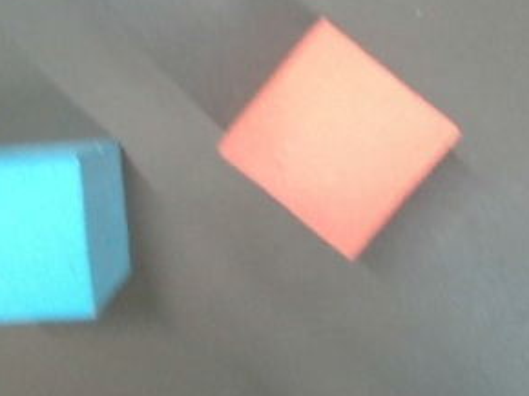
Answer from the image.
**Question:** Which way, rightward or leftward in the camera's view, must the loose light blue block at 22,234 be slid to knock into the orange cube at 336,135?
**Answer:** Rightward

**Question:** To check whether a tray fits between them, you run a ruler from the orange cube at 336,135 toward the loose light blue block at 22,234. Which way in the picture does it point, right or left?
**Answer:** Left

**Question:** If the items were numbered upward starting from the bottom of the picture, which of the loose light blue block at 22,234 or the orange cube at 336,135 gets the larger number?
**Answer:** The orange cube

